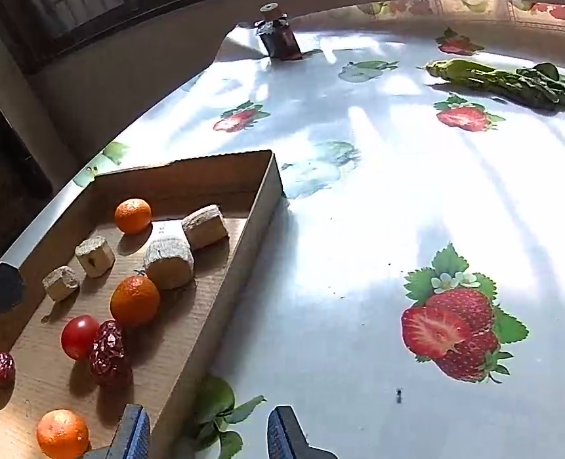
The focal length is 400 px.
Does the spot at pixel (482, 248) appear deeper in the image than the spot at pixel (50, 155)? (Y/N) N
Does the spot at pixel (529, 458) appear deeper in the image than the spot at pixel (100, 195)? (Y/N) N
Does the spot at pixel (39, 163) appear deeper in the image than the spot at pixel (533, 446)? (Y/N) Y
Find the distance between the spot at pixel (155, 231) and the camera. [cm] Roughly 34.0 cm
Measure the spot at pixel (39, 163) to the spot at pixel (50, 155), straight line. [cm] Roughly 9.0 cm
What's the as-the-crow-flies distance from the spot at pixel (533, 446) to the spot at pixel (100, 195) (cm)? Roughly 42.2 cm
What's the straight distance from the spot at pixel (482, 248) over to the spot at pixel (529, 458) (cm)? Roughly 13.6 cm
